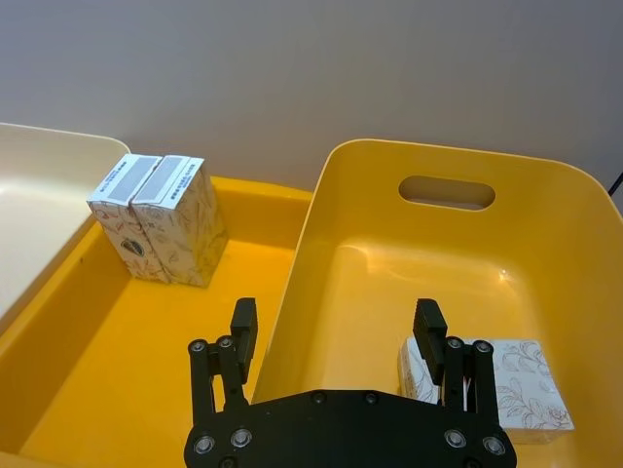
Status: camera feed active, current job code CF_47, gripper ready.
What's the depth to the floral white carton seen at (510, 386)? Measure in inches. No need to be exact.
Around 10 inches
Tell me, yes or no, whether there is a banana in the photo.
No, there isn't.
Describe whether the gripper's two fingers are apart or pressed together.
The gripper's two fingers are apart.
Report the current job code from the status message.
CF_47
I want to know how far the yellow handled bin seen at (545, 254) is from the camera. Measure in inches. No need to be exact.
Around 13 inches
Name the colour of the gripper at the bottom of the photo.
Black
